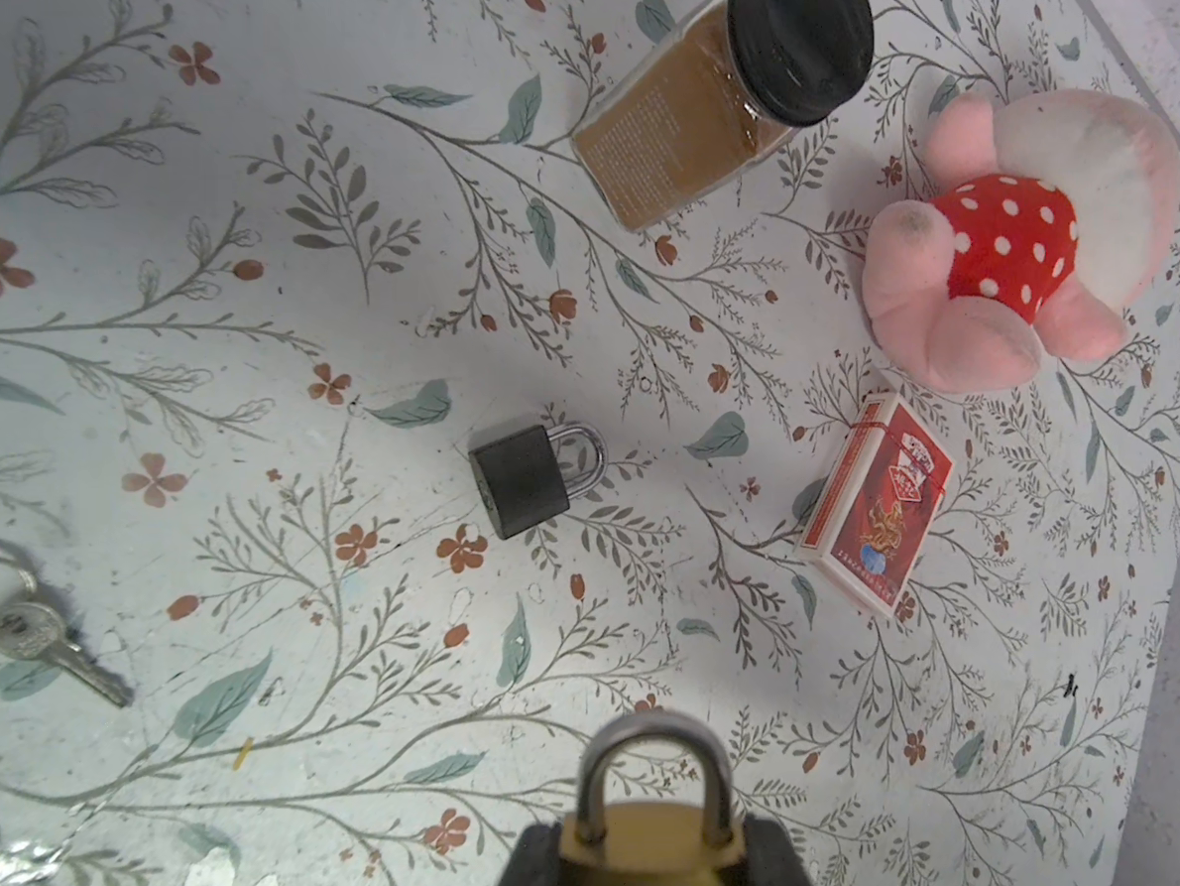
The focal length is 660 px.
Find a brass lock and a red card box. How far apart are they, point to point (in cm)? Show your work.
Brass lock: pixel (644, 853), depth ≈ 8.3 cm
Red card box: pixel (882, 498), depth ≈ 32.3 cm
Difference across the image ≈ 11.8 cm
Depth difference = 32.3 − 8.3 = 24.0 cm
Total distance = √(difference across the image² + depth difference²) = √(11.8² + 24.0²) = 26.7 cm
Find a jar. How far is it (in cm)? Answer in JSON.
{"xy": [763, 60], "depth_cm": 17.7}
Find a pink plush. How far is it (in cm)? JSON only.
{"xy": [1007, 271], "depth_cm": 29.6}
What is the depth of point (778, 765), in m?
0.32
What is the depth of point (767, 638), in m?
0.32
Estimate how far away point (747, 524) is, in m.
0.31
